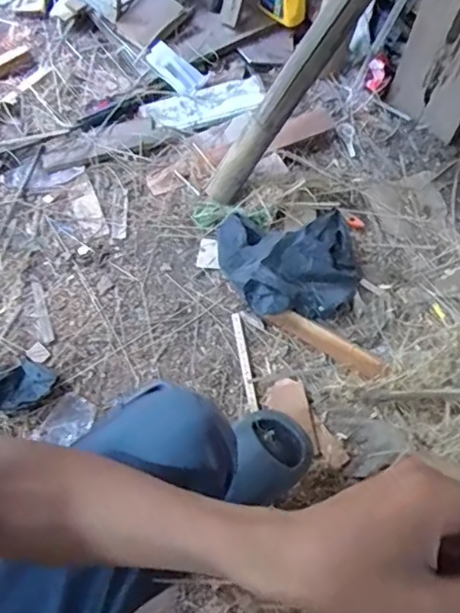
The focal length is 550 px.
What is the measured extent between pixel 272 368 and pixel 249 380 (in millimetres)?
42

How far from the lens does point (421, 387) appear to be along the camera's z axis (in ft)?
2.69

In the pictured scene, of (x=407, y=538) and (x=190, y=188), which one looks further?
(x=190, y=188)

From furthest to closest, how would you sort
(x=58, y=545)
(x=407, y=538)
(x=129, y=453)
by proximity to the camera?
(x=129, y=453) > (x=58, y=545) > (x=407, y=538)

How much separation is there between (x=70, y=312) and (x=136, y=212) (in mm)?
238

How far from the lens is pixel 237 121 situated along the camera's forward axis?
1155 millimetres

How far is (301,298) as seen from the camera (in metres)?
0.90

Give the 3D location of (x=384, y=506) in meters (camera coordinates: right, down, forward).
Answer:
(0.070, 0.090, 0.250)

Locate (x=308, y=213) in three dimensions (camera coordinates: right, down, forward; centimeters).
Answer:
(14.6, -17.4, 102.5)

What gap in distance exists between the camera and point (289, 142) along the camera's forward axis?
111.5cm

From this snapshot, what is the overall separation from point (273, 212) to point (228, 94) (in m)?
0.35

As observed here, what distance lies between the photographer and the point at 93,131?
1.15 m

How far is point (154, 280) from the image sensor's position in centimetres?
98.3

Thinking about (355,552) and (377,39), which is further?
(377,39)

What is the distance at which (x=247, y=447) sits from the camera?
0.73 meters

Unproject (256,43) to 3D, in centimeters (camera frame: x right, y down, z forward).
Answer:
(6.0, -60.6, 124.9)

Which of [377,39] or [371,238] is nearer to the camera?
[371,238]

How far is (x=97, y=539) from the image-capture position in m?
0.30

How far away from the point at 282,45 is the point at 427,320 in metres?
0.73

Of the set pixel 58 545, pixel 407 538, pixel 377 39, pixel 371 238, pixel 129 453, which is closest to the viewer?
pixel 407 538

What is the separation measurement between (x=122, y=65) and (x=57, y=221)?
1.533 ft

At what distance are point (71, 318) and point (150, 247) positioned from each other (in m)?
0.20

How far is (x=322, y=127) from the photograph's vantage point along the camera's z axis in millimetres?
1141
